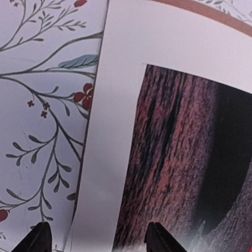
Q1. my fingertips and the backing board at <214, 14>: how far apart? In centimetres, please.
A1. 17.2

